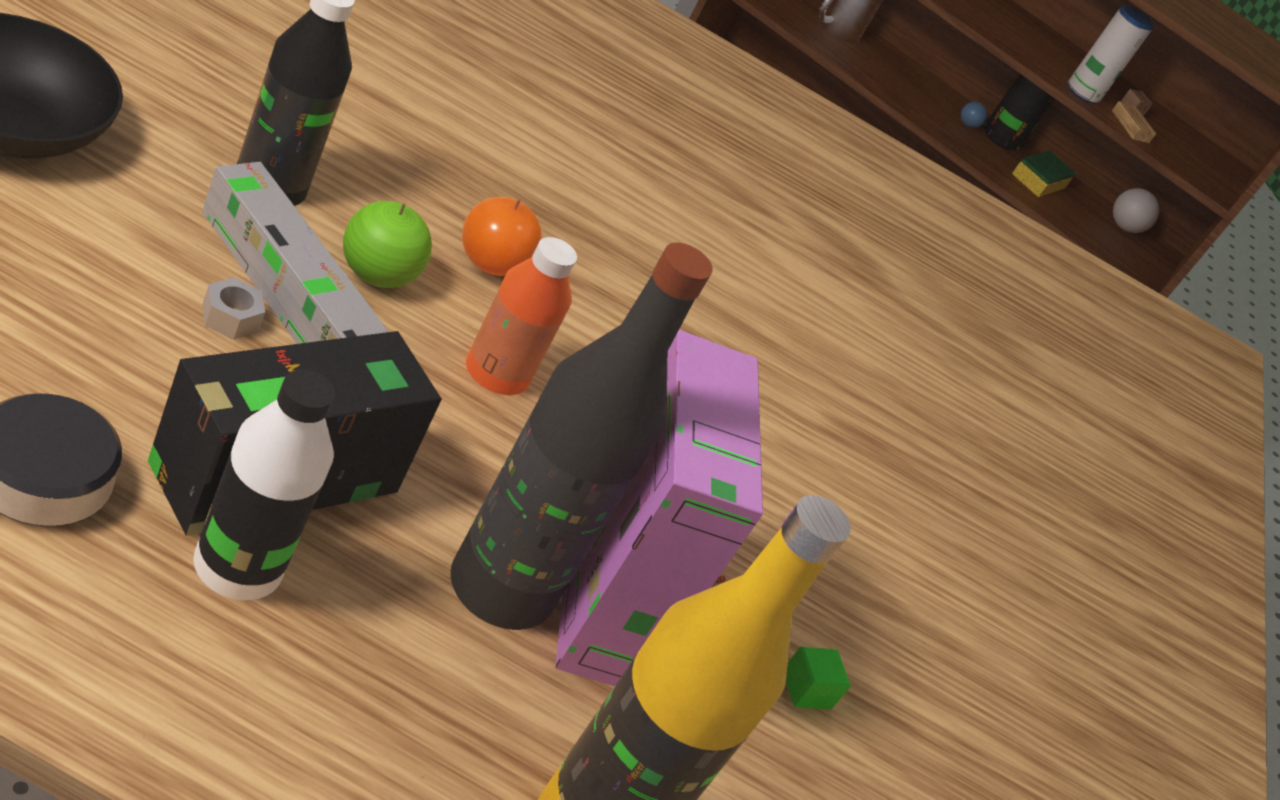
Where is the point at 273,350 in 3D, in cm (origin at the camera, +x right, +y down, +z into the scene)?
(-23.2, -3.1, 100.8)

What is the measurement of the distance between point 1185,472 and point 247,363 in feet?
3.155

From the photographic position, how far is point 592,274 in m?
1.374

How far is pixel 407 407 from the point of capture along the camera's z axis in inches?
40.43

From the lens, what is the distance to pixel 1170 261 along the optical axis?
2405mm

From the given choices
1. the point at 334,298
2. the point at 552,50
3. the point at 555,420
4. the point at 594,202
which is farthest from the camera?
the point at 552,50

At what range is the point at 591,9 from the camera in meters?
1.711

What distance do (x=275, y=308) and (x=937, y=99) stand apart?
1538mm

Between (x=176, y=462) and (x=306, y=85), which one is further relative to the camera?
(x=306, y=85)

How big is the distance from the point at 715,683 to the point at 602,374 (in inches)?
8.00

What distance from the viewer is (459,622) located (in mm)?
1043

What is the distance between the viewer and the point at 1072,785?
117.5cm

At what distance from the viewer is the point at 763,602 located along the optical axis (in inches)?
31.84

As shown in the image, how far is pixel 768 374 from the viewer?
1378 millimetres

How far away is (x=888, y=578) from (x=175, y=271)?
59.2 centimetres

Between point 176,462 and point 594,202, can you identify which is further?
point 594,202

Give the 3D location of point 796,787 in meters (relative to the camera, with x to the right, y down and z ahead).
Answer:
(0.105, 0.259, 1.064)

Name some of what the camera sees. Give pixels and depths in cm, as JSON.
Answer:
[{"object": "nut", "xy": [229, 316], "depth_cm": 112.7}]
